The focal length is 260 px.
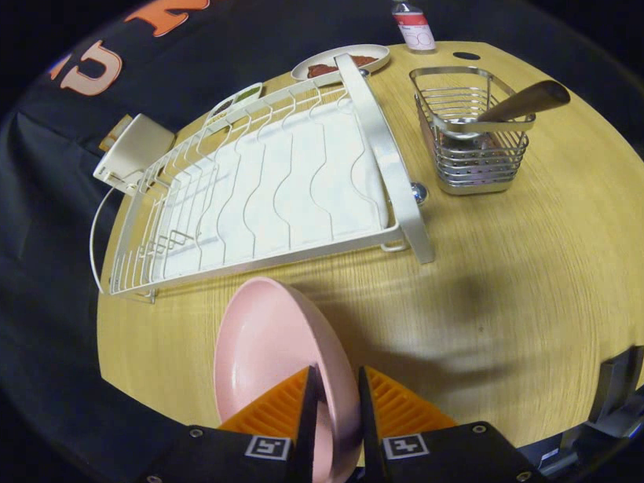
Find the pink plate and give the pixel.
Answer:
[265,352]

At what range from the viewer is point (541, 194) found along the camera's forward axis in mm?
161

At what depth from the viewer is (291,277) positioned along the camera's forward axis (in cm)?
23.2

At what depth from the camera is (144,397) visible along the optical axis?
0.899 ft

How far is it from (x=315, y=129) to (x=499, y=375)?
352 millimetres

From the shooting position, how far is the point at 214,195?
0.340 m

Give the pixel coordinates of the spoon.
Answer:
(516, 104)

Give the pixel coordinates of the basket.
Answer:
(473, 142)

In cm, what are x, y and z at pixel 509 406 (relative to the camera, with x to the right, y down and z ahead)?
(13.5, 13.2, 10.8)

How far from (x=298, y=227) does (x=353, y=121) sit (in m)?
0.169

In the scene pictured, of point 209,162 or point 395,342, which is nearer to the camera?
point 395,342

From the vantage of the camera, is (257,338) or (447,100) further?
(447,100)

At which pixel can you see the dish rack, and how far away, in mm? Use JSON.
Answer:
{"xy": [265, 186], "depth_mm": 298}

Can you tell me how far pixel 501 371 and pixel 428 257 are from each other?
113mm

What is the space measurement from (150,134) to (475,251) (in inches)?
27.69

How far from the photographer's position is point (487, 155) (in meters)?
0.141

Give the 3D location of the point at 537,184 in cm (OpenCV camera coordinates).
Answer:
(19.1, -6.6, 16.5)

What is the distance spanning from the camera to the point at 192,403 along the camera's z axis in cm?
23.0

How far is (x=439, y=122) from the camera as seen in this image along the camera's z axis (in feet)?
0.416

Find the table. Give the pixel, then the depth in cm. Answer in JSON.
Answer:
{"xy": [532, 289], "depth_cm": 13.9}

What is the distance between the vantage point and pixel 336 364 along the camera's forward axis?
0.103 meters

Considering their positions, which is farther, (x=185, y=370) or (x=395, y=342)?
(x=185, y=370)
